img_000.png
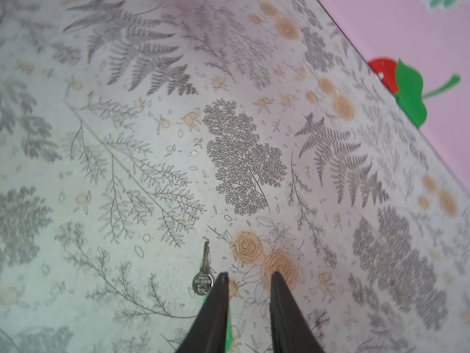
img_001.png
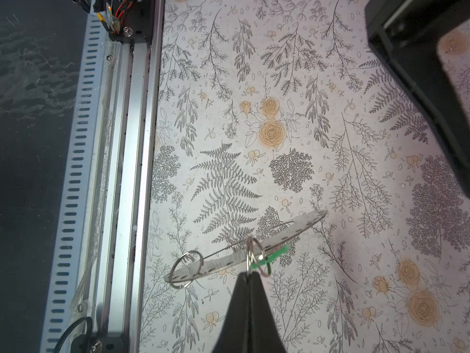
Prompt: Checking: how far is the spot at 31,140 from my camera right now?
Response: 13.2 inches

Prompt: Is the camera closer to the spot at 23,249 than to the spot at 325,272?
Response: no

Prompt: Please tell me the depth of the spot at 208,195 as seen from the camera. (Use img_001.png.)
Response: 11.5 inches

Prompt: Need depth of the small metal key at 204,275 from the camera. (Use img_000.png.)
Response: 7.2 inches

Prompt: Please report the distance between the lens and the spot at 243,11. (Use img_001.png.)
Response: 13.0 inches

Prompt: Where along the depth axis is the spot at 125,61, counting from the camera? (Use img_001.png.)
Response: 13.5 inches

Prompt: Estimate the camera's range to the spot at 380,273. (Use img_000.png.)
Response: 8.9 inches

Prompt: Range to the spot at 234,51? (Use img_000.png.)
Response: 10.4 inches

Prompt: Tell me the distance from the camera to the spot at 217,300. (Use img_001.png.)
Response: 10.6 inches

